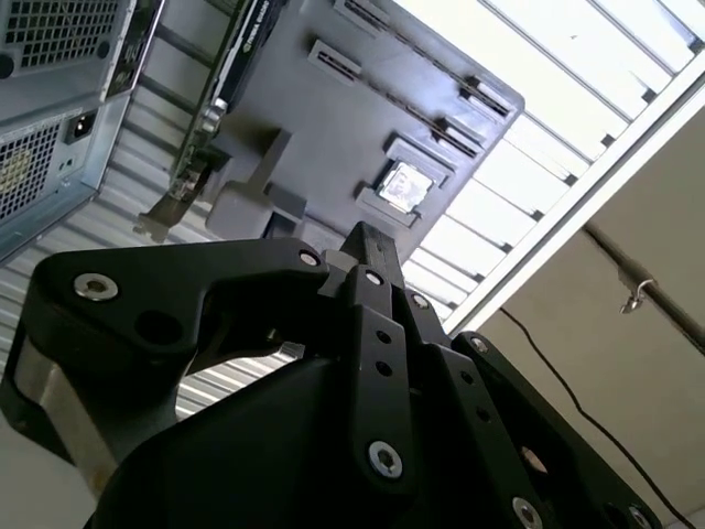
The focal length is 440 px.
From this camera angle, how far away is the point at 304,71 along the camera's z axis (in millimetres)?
317

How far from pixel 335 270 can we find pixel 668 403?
2.05m

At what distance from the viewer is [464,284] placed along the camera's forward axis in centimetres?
42.5

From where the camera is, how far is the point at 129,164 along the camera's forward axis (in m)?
0.36

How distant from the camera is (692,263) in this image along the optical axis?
0.97 m

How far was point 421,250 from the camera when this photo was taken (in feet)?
1.32

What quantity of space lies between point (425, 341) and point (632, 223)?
989 millimetres

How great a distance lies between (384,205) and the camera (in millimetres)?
364

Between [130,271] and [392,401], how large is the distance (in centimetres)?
5.1

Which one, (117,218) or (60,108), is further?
(117,218)

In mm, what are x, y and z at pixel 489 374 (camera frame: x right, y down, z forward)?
(34, 28, 108)

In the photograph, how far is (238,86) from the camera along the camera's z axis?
26.3cm

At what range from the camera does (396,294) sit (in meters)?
0.13

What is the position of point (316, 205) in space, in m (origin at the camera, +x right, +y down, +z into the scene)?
(-0.030, -0.050, 0.374)

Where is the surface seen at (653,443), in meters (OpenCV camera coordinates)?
(1.270, 0.756, 1.811)

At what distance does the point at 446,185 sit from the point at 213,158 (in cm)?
18.7

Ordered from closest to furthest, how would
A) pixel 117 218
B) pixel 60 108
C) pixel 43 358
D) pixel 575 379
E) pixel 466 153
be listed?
pixel 43 358, pixel 60 108, pixel 466 153, pixel 117 218, pixel 575 379

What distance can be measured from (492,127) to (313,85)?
141mm

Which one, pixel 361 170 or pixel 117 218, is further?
pixel 117 218

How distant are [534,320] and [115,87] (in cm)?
139.1

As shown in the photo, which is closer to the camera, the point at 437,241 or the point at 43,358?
the point at 43,358

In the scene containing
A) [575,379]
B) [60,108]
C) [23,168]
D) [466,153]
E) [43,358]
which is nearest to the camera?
[43,358]

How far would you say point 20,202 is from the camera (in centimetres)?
28.7
